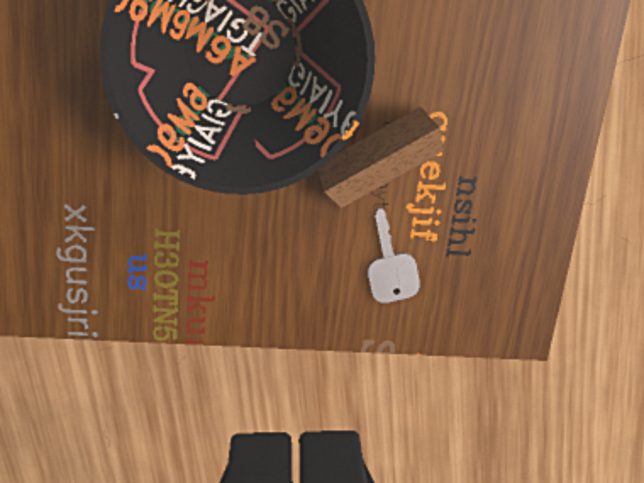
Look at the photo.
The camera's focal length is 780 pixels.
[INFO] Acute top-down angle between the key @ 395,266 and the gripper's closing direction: 78 degrees
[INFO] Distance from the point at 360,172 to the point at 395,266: 0.081 meters
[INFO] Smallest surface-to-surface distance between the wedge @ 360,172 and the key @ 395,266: 0.010 meters
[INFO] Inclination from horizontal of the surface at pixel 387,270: 0 degrees
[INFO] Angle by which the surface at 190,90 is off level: 54 degrees
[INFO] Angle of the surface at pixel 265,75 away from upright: 90 degrees
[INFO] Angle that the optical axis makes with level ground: 68 degrees
